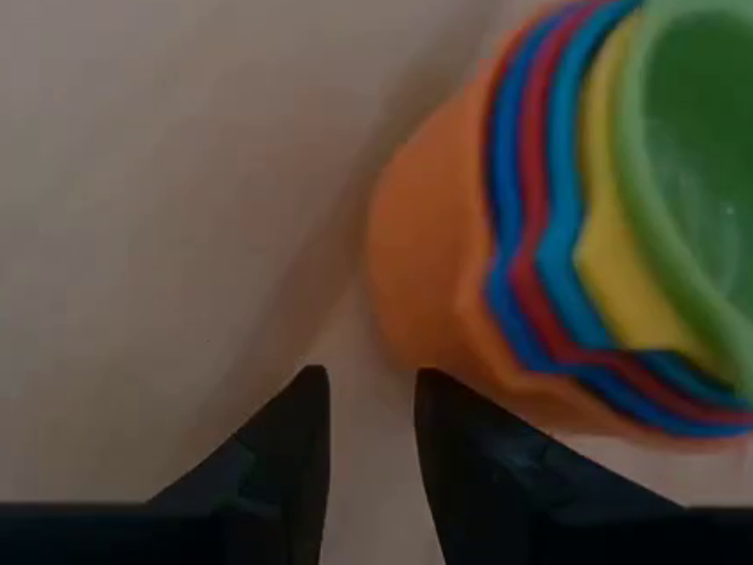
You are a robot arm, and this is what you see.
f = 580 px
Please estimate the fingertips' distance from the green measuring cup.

approximately 8.3 cm

